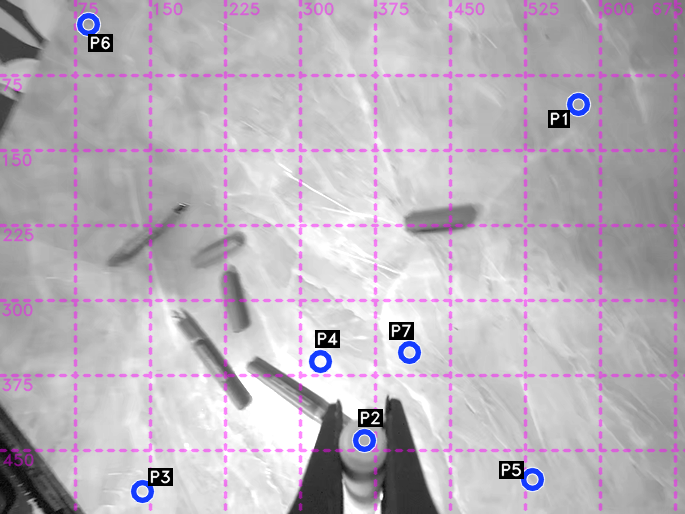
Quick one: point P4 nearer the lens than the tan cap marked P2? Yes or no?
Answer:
no
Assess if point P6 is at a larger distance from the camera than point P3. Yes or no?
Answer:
yes
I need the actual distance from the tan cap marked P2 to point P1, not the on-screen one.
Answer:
Around 289 mm.
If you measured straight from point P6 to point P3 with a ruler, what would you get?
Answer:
Best guess: 586 mm.
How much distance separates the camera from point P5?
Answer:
205 mm.
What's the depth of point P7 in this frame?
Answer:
Close to 242 mm.
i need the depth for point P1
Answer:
About 226 mm from the camera.
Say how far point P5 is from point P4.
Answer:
roughly 181 mm
